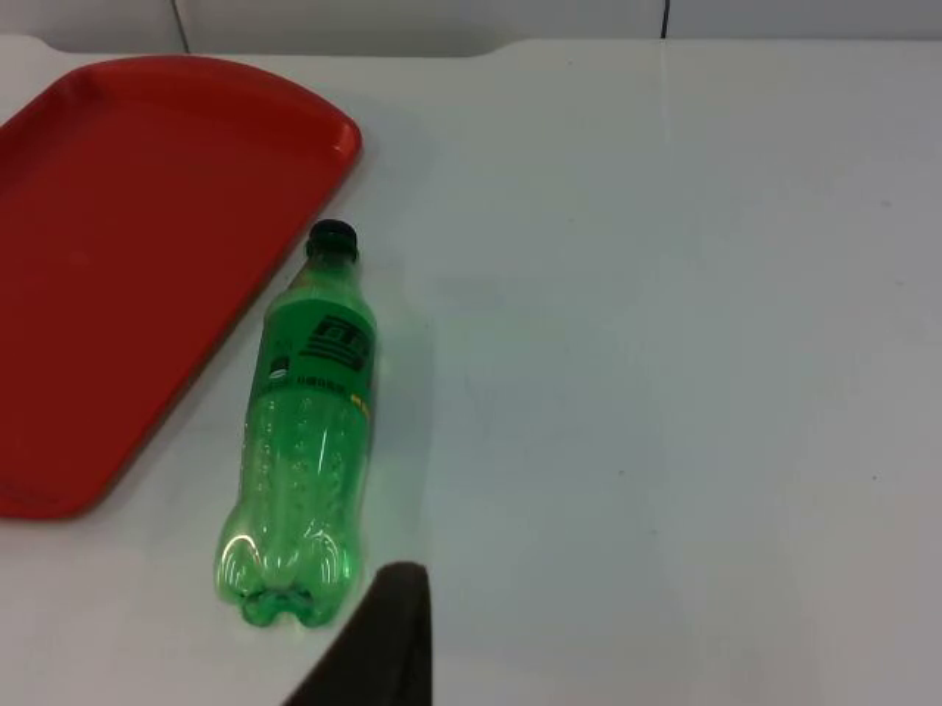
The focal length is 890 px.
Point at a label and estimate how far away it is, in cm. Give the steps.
Location: (315, 341)
Edges: (261, 348), (371, 363)
Size in pixels = sqrt((371 - 261)^2 + (363 - 348)^2) = 111 px
Actual size: about 5.6 cm
Depth = focal length * actual size / size in pixels = 890 * 5.6 / 111 = 44.9 cm
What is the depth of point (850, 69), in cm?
68.7
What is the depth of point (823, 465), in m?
0.461
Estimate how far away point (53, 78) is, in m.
0.719
